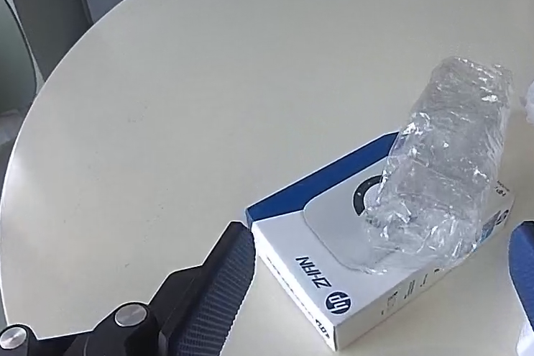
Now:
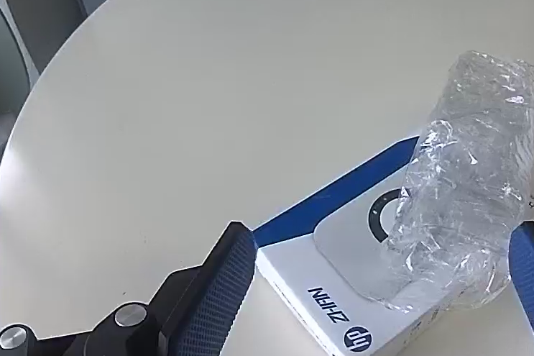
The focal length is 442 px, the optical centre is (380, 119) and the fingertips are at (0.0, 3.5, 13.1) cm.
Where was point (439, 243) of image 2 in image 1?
[413, 213]
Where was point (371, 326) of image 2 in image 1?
[351, 291]
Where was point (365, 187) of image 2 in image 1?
[351, 173]
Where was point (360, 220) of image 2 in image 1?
[345, 201]
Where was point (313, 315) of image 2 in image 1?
[299, 281]
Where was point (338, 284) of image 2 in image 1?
[322, 254]
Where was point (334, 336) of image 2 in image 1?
[317, 299]
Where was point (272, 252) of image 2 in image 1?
[263, 225]
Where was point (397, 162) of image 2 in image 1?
[380, 153]
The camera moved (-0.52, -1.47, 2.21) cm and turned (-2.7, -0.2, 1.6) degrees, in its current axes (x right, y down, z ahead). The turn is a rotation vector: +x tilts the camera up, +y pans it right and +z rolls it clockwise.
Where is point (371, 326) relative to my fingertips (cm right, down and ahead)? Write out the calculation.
Match in image 1: (351, 291)
Lens distortion: too large to triangulate
Estimated depth ≈ 15.2 cm
Right of the camera ≈ -0.4 cm
Down from the camera ≈ 7.7 cm
Offset = (right, down, depth) − fingertips = (-0.4, 7.7, 15.2) − (0.0, 3.5, 13.1) = (-0.4, 4.2, 2.1) cm
Between the fingers? no
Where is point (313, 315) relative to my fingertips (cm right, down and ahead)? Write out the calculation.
Match in image 1: (299, 281)
Lens distortion: too large to triangulate
Estimated depth ≈ 15.4 cm
Right of the camera ≈ -2.5 cm
Down from the camera ≈ 7.4 cm
Offset = (right, down, depth) − fingertips = (-2.5, 7.4, 15.4) − (0.0, 3.5, 13.1) = (-2.5, 3.9, 2.3) cm
Between the fingers? no
